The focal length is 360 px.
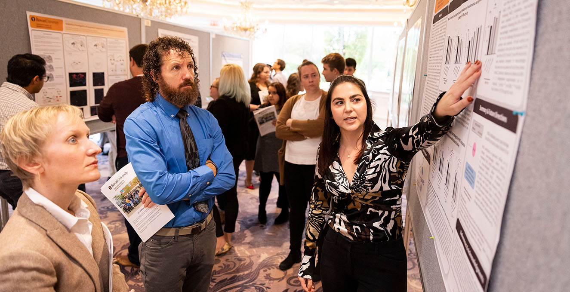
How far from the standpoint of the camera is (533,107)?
53 cm

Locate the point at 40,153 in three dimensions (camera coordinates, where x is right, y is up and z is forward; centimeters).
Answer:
(-75, -2, 109)

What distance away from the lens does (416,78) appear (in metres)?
1.99

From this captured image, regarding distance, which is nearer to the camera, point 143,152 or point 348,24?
point 143,152

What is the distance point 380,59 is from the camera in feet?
40.5

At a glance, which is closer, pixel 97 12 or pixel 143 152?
pixel 143 152

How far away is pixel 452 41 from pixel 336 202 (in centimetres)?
80

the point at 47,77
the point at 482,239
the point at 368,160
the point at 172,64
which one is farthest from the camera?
the point at 47,77

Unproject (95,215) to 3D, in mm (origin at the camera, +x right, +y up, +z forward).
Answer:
(-720, -263, 1350)

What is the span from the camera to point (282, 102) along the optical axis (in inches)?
150

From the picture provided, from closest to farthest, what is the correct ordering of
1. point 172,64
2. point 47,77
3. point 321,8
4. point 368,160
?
1. point 368,160
2. point 172,64
3. point 47,77
4. point 321,8

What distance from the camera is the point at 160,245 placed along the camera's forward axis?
168cm

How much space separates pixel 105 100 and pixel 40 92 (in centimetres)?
60

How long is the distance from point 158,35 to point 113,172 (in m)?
1.80

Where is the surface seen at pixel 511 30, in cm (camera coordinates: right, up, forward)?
(40, 20, 63)

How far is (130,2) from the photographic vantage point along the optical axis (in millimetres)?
6703

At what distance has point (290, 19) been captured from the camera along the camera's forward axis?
38.1ft

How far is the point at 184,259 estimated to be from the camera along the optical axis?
1.70 meters

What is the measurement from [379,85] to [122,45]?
1013 cm

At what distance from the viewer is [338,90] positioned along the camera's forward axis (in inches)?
64.2

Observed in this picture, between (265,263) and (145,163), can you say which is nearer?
(145,163)

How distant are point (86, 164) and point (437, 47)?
4.29 feet

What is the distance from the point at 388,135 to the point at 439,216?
16.9 inches
